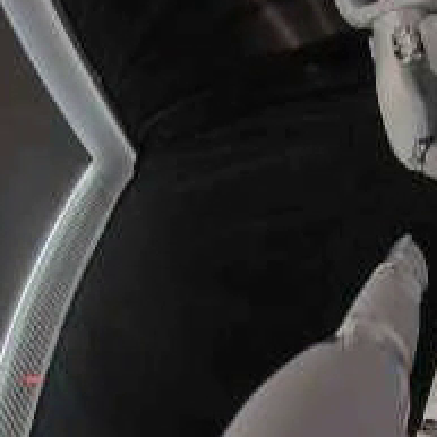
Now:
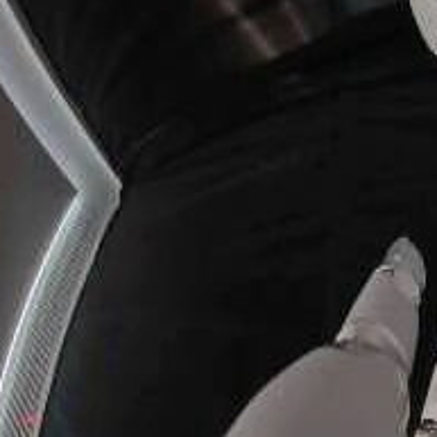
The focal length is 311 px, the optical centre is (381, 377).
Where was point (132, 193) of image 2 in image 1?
[146, 166]
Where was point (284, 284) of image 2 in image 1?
[291, 271]
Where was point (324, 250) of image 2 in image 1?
[332, 242]
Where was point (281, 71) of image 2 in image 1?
[301, 61]
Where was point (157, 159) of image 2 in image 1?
[172, 135]
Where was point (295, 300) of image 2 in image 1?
[301, 287]
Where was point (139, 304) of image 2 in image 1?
[147, 277]
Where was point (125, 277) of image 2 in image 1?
[135, 249]
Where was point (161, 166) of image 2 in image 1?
[176, 142]
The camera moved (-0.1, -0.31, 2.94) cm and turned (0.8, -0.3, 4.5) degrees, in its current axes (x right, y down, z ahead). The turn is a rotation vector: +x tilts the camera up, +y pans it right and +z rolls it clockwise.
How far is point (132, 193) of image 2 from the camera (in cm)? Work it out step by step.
In image 1: (146, 166)
Lens distortion: too large to triangulate
Depth by eye ≈ 123.9 cm
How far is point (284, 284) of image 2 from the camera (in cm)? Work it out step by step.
In image 1: (291, 271)
Lens distortion: too large to triangulate
Depth by eye ≈ 83.6 cm
